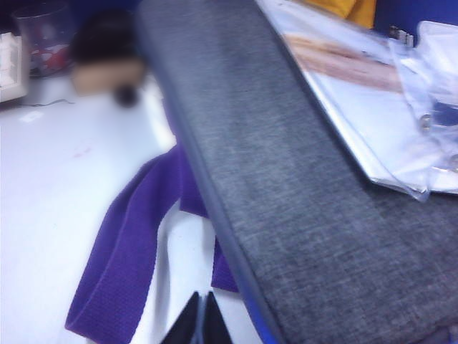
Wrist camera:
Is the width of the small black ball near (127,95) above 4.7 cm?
No
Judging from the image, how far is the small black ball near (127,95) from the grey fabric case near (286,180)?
30.0 cm
